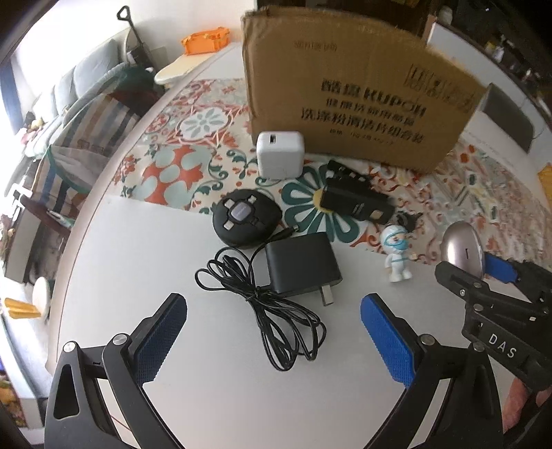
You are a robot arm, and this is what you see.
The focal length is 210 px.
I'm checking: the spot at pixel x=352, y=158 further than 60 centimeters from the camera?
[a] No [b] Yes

a

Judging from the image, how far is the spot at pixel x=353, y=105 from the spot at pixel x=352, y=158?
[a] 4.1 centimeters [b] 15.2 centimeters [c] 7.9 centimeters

c

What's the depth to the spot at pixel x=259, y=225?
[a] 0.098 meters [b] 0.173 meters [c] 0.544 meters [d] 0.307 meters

b

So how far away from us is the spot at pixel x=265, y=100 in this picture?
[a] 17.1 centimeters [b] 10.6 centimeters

a

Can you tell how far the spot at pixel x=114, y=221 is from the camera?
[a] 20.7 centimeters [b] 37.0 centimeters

a

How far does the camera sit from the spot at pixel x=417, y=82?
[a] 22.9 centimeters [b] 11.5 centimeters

b

